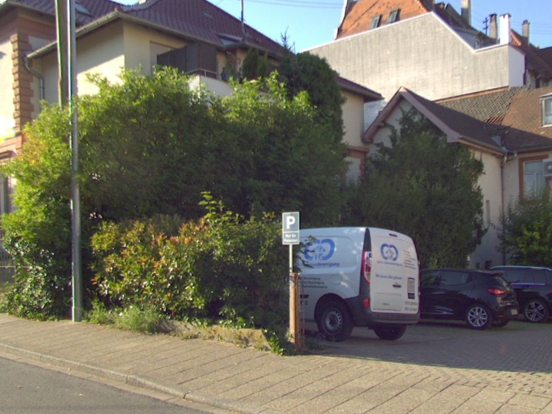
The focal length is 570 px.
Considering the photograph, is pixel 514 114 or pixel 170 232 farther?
pixel 514 114

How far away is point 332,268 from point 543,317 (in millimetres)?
10880

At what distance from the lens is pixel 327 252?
9044mm

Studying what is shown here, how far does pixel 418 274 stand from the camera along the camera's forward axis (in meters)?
9.46

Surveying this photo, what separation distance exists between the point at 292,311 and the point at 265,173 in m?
4.96

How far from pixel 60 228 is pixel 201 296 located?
11.7ft

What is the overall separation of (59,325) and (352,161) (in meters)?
7.40

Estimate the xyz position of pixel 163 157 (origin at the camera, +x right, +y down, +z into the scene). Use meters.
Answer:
(-2.14, -0.90, 10.86)

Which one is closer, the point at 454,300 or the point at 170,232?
the point at 170,232

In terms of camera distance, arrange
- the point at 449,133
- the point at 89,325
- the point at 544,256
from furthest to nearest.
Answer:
the point at 449,133 → the point at 544,256 → the point at 89,325

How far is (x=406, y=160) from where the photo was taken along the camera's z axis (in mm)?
19778

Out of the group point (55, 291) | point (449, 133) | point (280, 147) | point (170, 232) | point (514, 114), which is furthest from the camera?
point (514, 114)

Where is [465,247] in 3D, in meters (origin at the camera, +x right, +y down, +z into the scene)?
(7.13, 1.52, 21.62)

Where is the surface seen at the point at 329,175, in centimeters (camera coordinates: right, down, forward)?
(124, -69, 1326)

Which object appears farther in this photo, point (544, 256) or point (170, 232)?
point (544, 256)

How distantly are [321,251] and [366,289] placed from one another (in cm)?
105

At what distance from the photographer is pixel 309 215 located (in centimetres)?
1322

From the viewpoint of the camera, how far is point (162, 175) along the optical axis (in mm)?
10999

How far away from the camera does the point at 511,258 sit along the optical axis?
2220 cm

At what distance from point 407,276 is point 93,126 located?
628 centimetres

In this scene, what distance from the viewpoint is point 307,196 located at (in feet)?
42.3

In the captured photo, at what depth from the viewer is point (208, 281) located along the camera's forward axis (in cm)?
802

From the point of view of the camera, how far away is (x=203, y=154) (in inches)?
451
